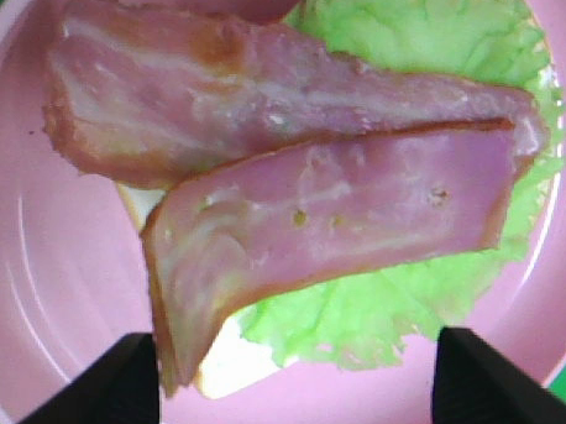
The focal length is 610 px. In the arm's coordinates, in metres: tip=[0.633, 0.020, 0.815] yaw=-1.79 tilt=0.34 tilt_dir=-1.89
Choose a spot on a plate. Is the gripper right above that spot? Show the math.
Plate: at (40, 276)
Spot straight below the gripper: (249, 296)
Gap right in the picture ≈ -0.049 m
Gap up in the picture ≈ -0.007 m (measured in the arm's xy plane; from this camera angle, the point appears above the landing spot)
Picture right, in the arm's axes = (cos(yaw), sin(yaw)) = (cos(-1.79), sin(-1.79)) = (-0.217, -0.976)
Picture up, in the arm's axes = (-sin(yaw), cos(yaw)) = (0.976, -0.217)
Move = gap right · picture right + gap up · picture up = -0.049 · (-0.217, -0.976) + (-0.007) · (0.976, -0.217) = (0.004, 0.049) m
New position = tip + move = (0.633, 0.020) + (0.004, 0.049) = (0.637, 0.069) m
Length of the move = √(0.004² + 0.049²) = 0.049 m
Lined up (within 0.02 m)? 0.049 ≥ 0.02, so no
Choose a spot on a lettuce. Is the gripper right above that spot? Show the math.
Lettuce: at (399, 17)
Spot straight below the gripper: (249, 296)
Gap right in the picture ≈ 0.046 m
Gap up in the picture ≈ 0.062 m
Picture right, in the arm's axes = (cos(yaw), sin(yaw)) = (cos(-1.79), sin(-1.79)) = (-0.217, -0.976)
Picture up, in the arm's axes = (-sin(yaw), cos(yaw)) = (0.976, -0.217)
Move = gap right · picture right + gap up · picture up = 0.046 · (-0.217, -0.976) + 0.062 · (0.976, -0.217) = (0.051, -0.058) m
New position = tip + move = (0.633, 0.020) + (0.051, -0.058) = (0.684, -0.038) m
Length of the move = √(0.051² + (-0.058)²) = 0.077 m
Lined up (within 0.02 m)? 0.077 ≥ 0.02, so no
